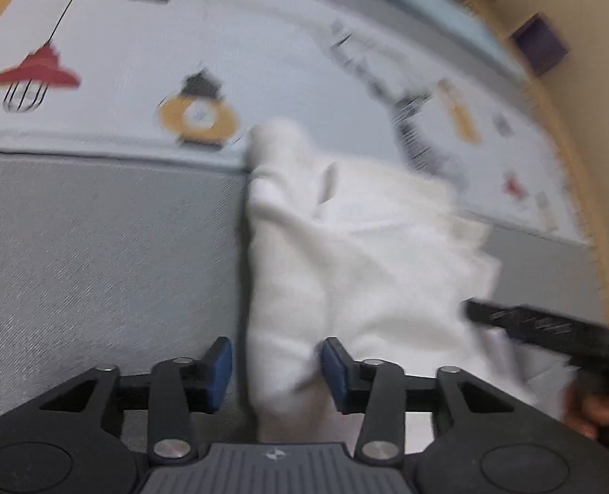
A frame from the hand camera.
Query: closer one? the spot at <36, 139> / the spot at <20, 326>
Result: The spot at <20, 326> is closer.
Query: Has the spot at <215, 216> got more than 500 millimetres of space between it and the camera?
Result: No.
Query: Along the viewing direction, how far away is the spot at <262, 128>?
Result: It's about 221 millimetres away.
Query: Please identify which of the spot at <501, 136> and the spot at <37, 412> is nearest the camera.
Result: That's the spot at <37, 412>.
Query: I'd like the distance from the camera to the spot at <375, 192>.
Result: Looks like 234 millimetres.
Query: From the spot at <375, 192>, how far is the spot at <215, 216>?
Result: Somewhere around 106 millimetres.
